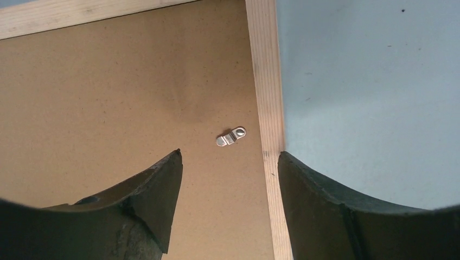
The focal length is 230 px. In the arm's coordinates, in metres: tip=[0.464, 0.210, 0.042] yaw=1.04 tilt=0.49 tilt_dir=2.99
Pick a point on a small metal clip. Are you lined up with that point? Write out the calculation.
Small metal clip: pixel (227, 139)
Going straight down, the gripper lands at: (237, 136)
Offset right in the picture ≈ -0.007 m
Offset up in the picture ≈ -0.003 m
Picture right, in the arm's axes = (cos(yaw), sin(yaw)) = (cos(1.04), sin(1.04)) = (0.506, 0.862)
Picture up, in the arm's axes = (-sin(yaw), cos(yaw)) = (-0.862, 0.506)
Move = offset right × picture right + offset up × picture up = -0.007 × (0.506, 0.862) + (-0.003) × (-0.862, 0.506) = (-0.001, -0.008) m
Target = tip + move = (0.464, 0.210) + (-0.001, -0.008) = (0.463, 0.202) m
Length of the move = √((-0.001)² + (-0.008)²) = 0.008 m
Lined up (within 0.02 m)? 0.008 < 0.02, so yes
